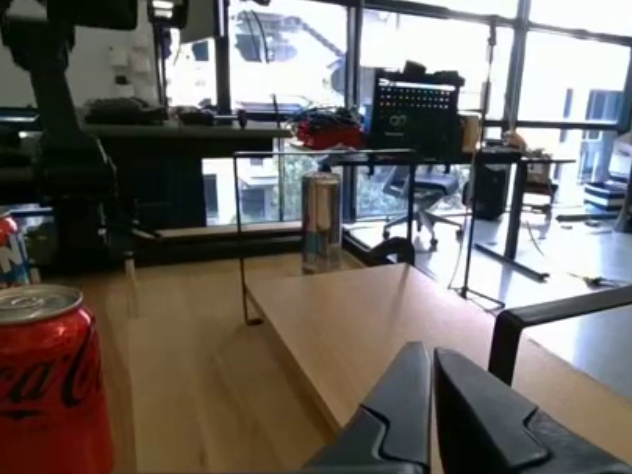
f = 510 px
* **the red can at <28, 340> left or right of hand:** left
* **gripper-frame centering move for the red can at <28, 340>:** 20 cm left, then 7 cm down
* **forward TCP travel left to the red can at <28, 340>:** 14 cm
